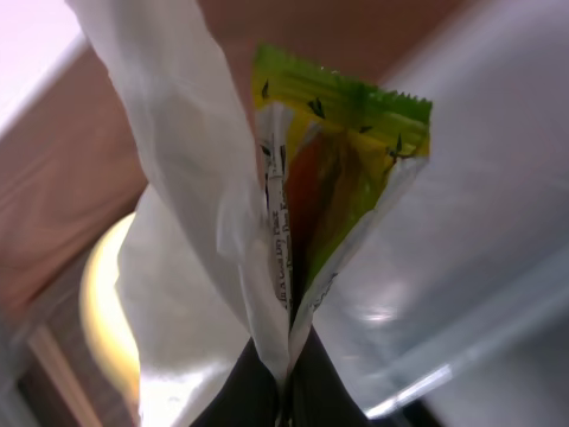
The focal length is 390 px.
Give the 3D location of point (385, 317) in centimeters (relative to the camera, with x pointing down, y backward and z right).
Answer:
(8.0, -29.9, 7.8)

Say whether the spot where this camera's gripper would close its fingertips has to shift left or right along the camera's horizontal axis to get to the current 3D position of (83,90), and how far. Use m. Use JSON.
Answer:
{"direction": "left", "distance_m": 0.190}

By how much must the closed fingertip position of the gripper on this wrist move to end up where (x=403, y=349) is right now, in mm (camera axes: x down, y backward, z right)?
(71, -204, 94)

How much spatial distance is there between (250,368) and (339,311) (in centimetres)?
24.1

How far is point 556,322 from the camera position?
273mm

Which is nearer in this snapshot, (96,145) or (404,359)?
(404,359)

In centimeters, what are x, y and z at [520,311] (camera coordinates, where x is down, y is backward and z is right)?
(7.1, -27.8, 17.1)

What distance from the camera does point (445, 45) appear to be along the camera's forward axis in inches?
10.94

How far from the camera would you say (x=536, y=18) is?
262 millimetres

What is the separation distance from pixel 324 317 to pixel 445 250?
106 mm

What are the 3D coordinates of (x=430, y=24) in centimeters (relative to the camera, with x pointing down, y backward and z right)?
(-13.9, -28.1, 10.7)

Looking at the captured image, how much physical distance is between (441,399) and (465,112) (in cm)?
21.7

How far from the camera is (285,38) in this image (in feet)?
1.019

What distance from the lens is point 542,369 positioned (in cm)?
27.7

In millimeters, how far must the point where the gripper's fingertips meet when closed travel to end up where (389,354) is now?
236

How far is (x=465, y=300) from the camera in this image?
28.4 centimetres

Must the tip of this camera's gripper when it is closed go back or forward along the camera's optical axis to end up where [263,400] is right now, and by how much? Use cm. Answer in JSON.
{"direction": "back", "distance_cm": 3.3}

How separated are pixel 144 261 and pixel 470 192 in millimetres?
269

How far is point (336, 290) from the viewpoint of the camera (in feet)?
1.006

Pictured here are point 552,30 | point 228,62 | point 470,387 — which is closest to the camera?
point 552,30

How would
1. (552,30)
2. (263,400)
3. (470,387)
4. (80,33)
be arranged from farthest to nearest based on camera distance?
(80,33)
(470,387)
(552,30)
(263,400)

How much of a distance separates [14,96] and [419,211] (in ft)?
1.255

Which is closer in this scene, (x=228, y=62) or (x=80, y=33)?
(x=228, y=62)

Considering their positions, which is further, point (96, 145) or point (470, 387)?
point (96, 145)

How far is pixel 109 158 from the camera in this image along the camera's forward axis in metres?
0.359

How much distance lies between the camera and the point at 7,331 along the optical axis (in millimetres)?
402

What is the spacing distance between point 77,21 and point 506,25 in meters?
0.348
